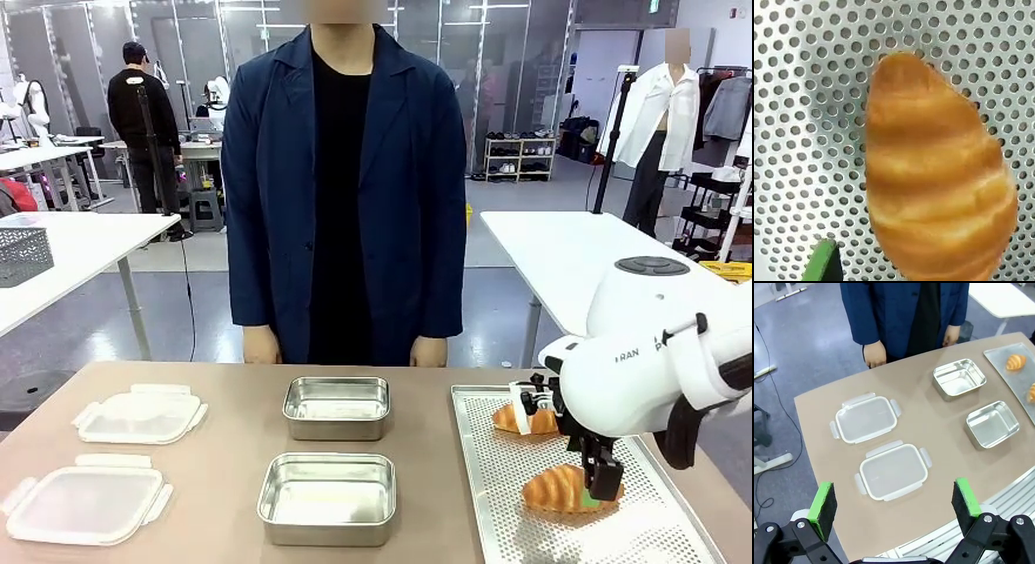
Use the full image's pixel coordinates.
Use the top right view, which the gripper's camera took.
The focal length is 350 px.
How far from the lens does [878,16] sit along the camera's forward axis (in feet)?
0.50

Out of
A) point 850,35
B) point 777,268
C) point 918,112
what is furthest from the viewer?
point 777,268

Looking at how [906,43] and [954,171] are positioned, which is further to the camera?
[906,43]

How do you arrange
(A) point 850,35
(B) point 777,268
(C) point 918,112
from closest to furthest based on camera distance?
1. (C) point 918,112
2. (A) point 850,35
3. (B) point 777,268

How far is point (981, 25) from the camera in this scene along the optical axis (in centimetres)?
15.4

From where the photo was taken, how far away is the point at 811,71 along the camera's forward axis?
161 millimetres

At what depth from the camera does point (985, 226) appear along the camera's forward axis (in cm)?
14.0

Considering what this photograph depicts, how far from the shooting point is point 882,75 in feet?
0.46

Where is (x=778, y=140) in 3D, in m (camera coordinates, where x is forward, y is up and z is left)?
(0.173, 0.000, 0.058)

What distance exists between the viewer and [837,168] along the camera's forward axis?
0.586 ft

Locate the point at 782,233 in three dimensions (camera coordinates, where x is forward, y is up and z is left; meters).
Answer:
(0.193, -0.052, 0.065)

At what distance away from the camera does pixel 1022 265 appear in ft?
0.67

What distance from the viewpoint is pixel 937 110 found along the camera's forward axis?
5.38 inches

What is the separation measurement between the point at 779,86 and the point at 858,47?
42 millimetres

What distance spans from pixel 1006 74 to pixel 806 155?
0.351ft

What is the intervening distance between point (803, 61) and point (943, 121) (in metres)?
0.07

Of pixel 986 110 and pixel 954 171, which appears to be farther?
pixel 986 110

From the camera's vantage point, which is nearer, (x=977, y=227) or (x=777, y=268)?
(x=977, y=227)

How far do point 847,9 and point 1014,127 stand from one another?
0.10 meters

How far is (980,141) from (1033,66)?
0.170 feet

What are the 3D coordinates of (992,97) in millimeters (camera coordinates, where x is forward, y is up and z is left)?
(166, 21, -47)

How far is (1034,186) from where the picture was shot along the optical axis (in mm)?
183

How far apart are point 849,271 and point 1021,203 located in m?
0.11
